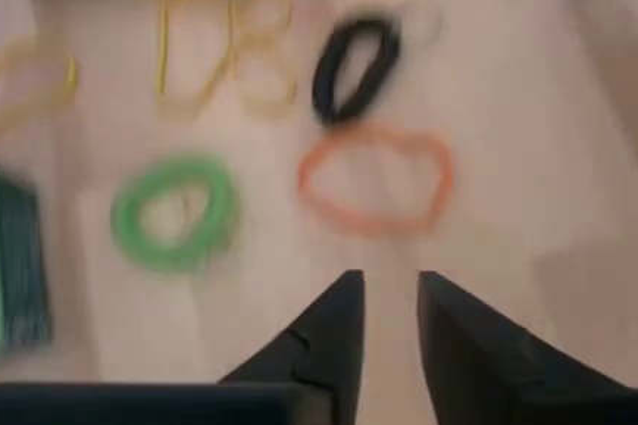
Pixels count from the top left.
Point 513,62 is 0 mm above the table.
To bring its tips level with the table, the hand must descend 89 mm.
